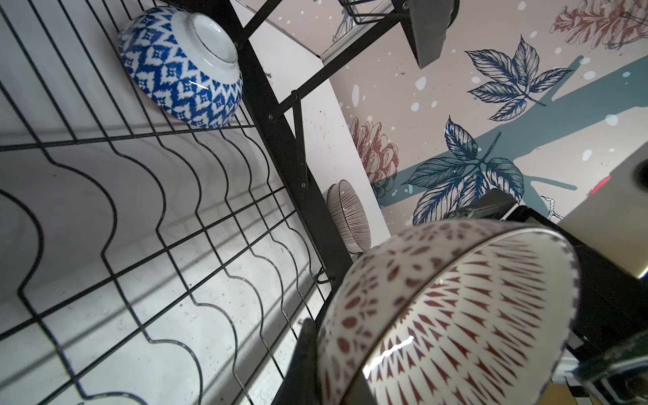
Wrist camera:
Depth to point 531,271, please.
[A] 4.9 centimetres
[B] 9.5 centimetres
[B] 9.5 centimetres
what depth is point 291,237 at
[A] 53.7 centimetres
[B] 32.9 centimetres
[B] 32.9 centimetres
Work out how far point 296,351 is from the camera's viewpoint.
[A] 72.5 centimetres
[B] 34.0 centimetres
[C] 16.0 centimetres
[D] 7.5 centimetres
[D] 7.5 centimetres
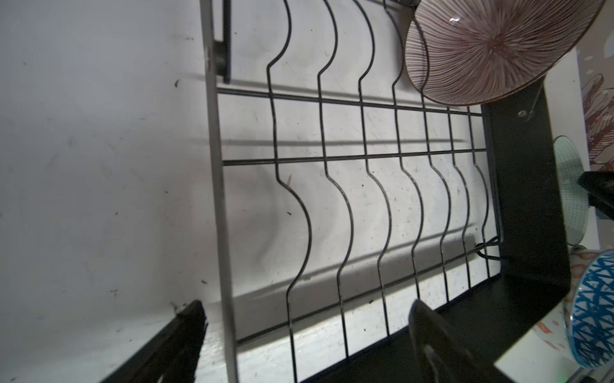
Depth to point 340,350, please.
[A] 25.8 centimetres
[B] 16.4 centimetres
[B] 16.4 centimetres
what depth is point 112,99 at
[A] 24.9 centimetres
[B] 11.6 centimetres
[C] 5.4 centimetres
[B] 11.6 centimetres
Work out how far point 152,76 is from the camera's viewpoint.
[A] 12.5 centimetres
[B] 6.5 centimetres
[A] 12.5 centimetres
